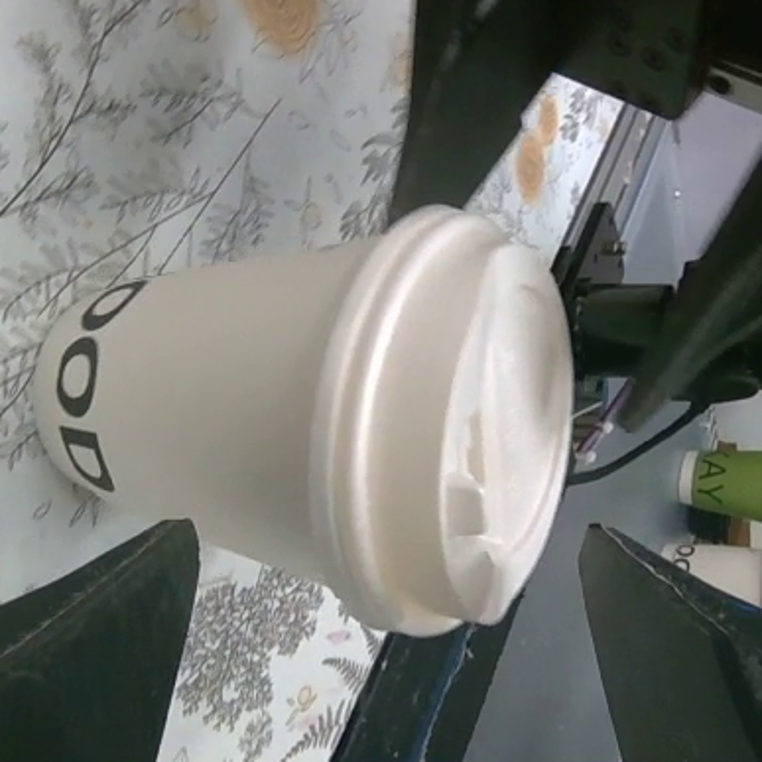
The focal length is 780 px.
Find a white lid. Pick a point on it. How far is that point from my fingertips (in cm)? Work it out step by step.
Where the fingertips would meet: at (388, 541), depth ≈ 14.9 cm
White lid: at (444, 406), depth ≈ 12.8 cm
Ahead = object depth - fingertip depth = 12.8 - 14.9 = -2.1 cm
Right of the fingertips ≈ 0.9 cm
Down from the fingertips ≈ -2.5 cm
Distance = √(ahead² + right² + down²) = √((-2.1)² + 0.9² + (-2.5)²) = 3.4 cm
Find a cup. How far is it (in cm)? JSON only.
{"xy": [308, 406], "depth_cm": 13.6}
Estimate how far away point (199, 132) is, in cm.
23.8
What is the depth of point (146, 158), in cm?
22.3
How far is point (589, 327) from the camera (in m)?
0.49
